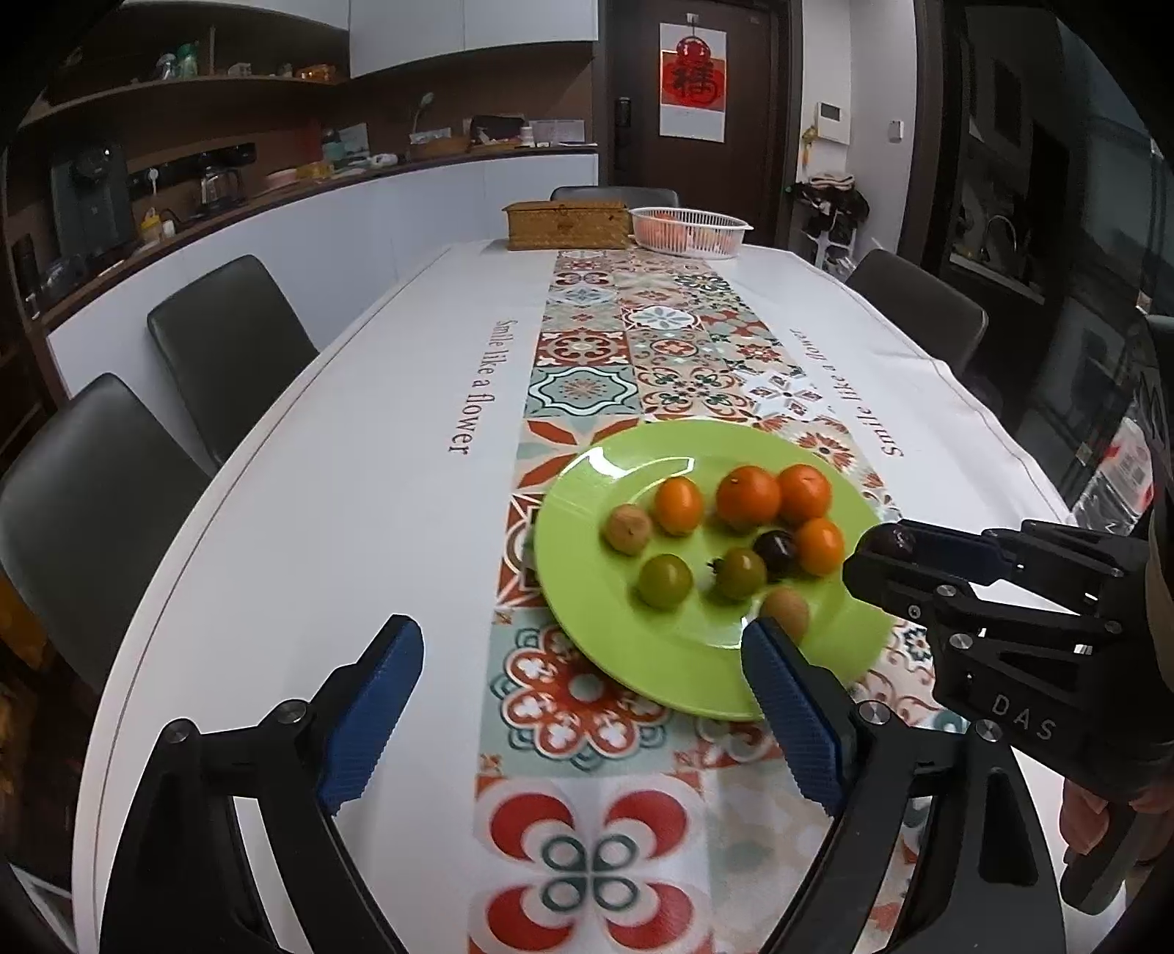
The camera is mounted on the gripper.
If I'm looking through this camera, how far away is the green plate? 19.7 centimeters
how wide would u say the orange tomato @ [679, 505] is 3.0 centimeters
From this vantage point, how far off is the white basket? 74.6 centimeters
